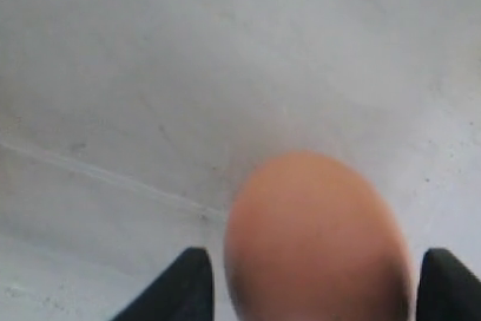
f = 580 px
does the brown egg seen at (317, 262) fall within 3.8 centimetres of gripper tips yep
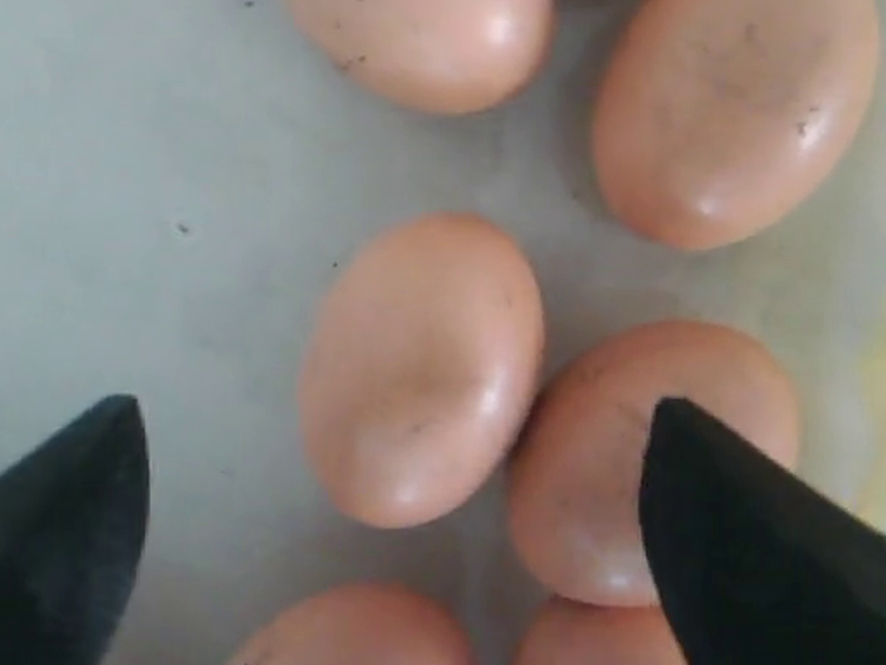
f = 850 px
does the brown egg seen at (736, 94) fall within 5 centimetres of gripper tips nope
